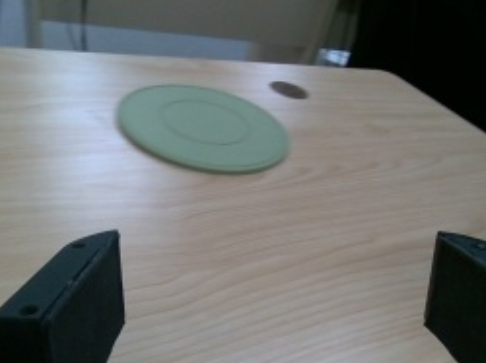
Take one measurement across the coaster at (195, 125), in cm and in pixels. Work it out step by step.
Actual size ≈ 15.6 cm
Opposite edges: (119, 107), (288, 150)
Size in the image = √((288 − 119)² + (150 − 107)²) = 174 px
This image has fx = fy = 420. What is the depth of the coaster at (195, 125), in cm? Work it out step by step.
Distance from the camera = focal length × actual size ÷ size in the image = 420 × 15.6 ÷ 174 = 37.7 cm
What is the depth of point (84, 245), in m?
0.089
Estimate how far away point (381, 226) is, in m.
0.335
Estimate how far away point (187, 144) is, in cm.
35.3
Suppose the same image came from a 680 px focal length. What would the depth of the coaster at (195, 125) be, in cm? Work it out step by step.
Distance from the camera = focal length × actual size ÷ size in the image = 680 × 15.6 ÷ 174 = 61.0 cm
